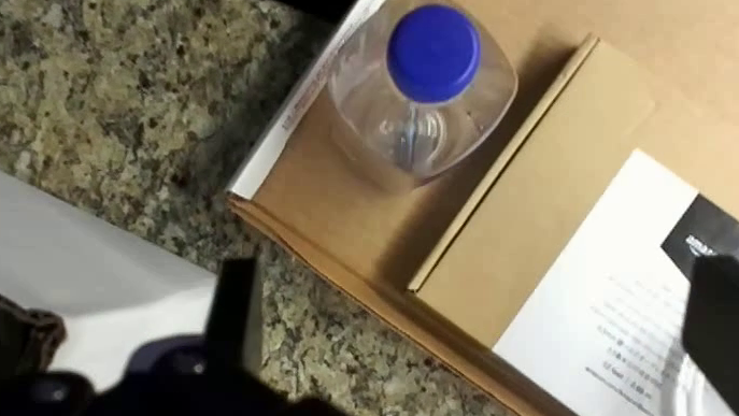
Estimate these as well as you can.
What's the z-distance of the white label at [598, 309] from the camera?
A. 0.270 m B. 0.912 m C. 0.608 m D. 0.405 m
D

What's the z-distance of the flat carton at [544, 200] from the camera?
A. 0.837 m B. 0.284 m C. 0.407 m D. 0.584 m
C

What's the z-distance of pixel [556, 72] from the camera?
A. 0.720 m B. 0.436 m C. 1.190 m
B

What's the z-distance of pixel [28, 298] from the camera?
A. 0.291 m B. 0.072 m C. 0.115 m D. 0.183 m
D

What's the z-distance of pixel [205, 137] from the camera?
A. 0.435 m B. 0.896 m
A

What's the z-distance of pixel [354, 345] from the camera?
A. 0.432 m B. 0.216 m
A

